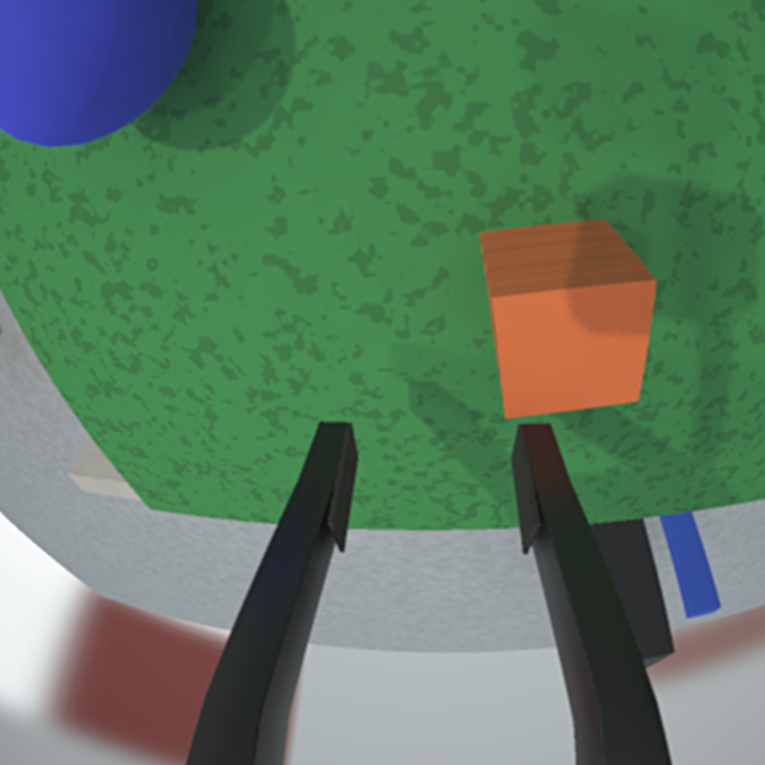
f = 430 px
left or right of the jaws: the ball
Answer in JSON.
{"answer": "left"}
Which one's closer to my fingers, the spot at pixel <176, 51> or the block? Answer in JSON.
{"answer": "block"}
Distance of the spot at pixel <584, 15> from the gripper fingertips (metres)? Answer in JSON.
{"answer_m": 0.141}
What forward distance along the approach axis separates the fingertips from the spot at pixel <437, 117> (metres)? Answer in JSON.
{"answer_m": 0.048}
